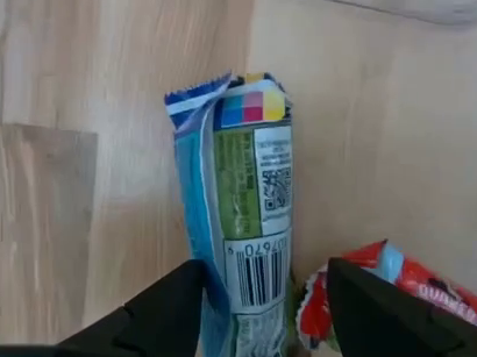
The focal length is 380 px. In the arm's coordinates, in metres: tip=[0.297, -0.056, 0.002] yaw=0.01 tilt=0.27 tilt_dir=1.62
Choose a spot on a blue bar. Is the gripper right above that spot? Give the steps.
Blue bar: at (248, 231)
Going straight down, the gripper lands at: (268, 277)
Error right in the picture ≈ -0.007 m
Error up in the picture ≈ 0.015 m
Picture right, in the arm's axes = (cos(yaw), sin(yaw)) = (cos(0.01), sin(0.01)) = (1.000, 0.010)
Picture up, in the arm's axes = (-sin(yaw), cos(yaw)) = (-0.010, 1.000)
Move = error right × picture right + error up × picture up = -0.007 × (1.000, 0.010) + 0.015 × (-0.010, 1.000) = (-0.007, 0.015) m
Target = tip + move = (0.297, -0.056) + (-0.007, 0.015) = (0.290, -0.041) m
Length of the move = √((-0.007)² + 0.015²) = 0.017 m
Lined up (within 0.02 m)? 0.017 < 0.02, so yes
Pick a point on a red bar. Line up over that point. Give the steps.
Red bar: at (449, 298)
Going straight down, the gripper lands at: (268, 277)
Error right in the picture ≈ 0.051 m
Error up in the picture ≈ -0.005 m
Picture right, in the arm's axes = (cos(yaw), sin(yaw)) = (cos(0.01), sin(0.01)) = (1.000, 0.010)
Picture up, in the arm's axes = (-sin(yaw), cos(yaw)) = (-0.010, 1.000)
Move = error right × picture right + error up × picture up = 0.051 × (1.000, 0.010) + (-0.005) × (-0.010, 1.000) = (0.051, -0.004) m
Target = tip + move = (0.297, -0.056) + (0.051, -0.004) = (0.348, -0.060) m
Length of the move = √(0.051² + (-0.004)²) = 0.051 m
Already lined up (within 0.02 m)? 0.051 ≥ 0.02, so no
